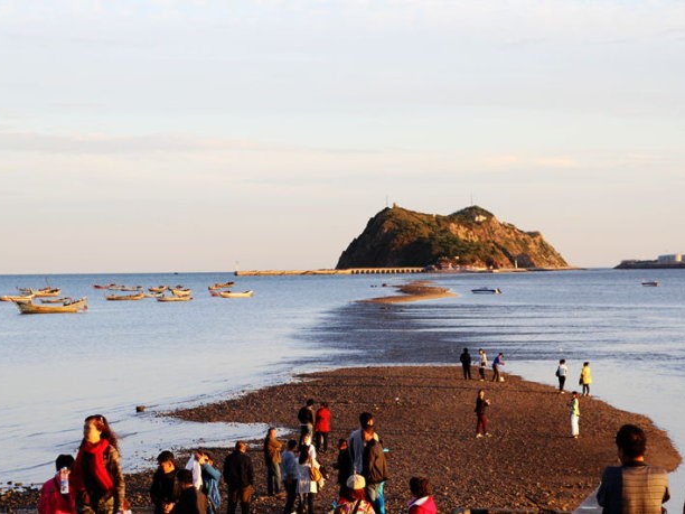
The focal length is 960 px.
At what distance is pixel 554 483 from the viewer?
2003 centimetres

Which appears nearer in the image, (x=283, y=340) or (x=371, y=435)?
(x=371, y=435)

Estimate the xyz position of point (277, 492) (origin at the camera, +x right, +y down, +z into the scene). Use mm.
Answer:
(-1256, 4510, 18340)

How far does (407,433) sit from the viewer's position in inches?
1038

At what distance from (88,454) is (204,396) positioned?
27.1 m

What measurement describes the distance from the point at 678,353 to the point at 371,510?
148 ft

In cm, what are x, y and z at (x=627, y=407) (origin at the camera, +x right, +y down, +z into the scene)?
(953, 502, 3201)

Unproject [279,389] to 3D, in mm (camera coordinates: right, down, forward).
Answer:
(-2515, 5256, 38025)

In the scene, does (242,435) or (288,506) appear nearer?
(288,506)

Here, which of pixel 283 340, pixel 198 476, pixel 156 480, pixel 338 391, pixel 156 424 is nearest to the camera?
pixel 156 480

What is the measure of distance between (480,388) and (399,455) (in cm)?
1375

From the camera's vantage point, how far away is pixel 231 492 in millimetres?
16011

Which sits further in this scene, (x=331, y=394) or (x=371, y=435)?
(x=331, y=394)

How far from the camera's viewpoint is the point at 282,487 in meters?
19.2

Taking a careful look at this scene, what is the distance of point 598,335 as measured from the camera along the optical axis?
65353 mm

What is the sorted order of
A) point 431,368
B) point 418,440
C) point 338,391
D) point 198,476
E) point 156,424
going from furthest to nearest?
point 431,368 → point 338,391 → point 156,424 → point 418,440 → point 198,476

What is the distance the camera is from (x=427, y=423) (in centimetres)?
2807

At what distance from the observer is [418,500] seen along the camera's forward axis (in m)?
10.6

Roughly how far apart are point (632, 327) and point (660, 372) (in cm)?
3263

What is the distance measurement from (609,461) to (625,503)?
14554 millimetres

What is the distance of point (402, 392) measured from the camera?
35411 mm

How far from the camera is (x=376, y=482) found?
1330cm

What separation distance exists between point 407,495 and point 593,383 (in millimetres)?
22306
